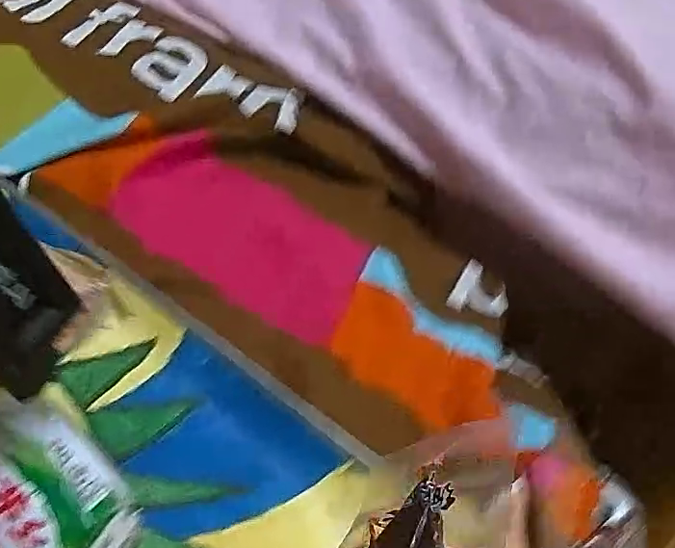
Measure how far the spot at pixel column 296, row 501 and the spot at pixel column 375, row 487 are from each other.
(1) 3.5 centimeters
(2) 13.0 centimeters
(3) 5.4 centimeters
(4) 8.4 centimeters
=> (1)
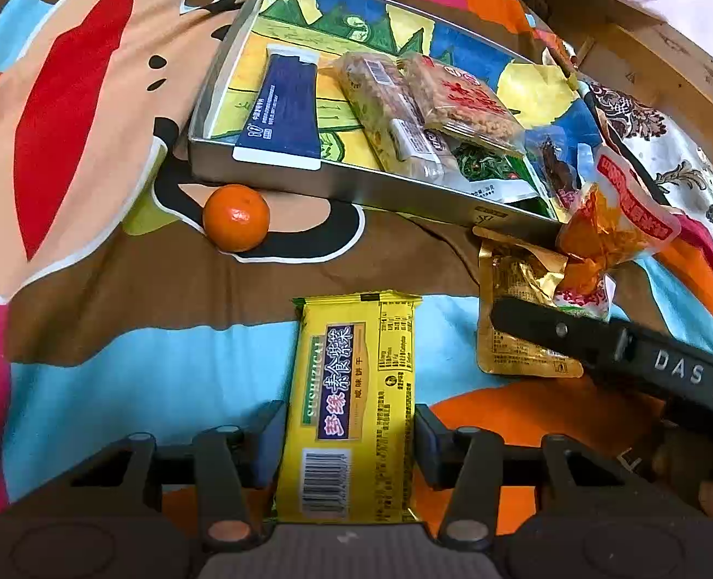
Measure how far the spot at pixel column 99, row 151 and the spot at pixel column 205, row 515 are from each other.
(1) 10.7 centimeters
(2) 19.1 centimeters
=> (2)
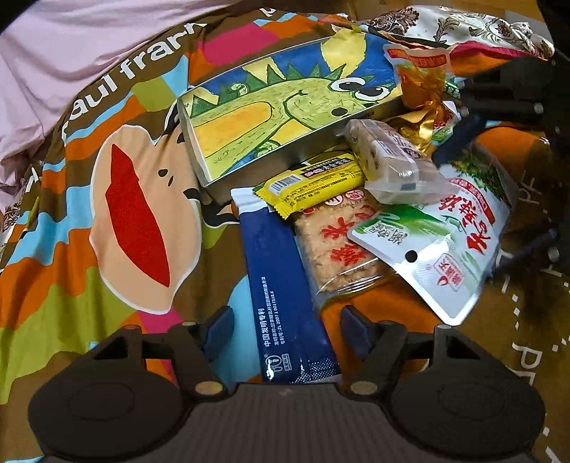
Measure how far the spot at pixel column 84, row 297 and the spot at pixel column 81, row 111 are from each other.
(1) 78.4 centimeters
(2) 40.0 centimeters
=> (2)
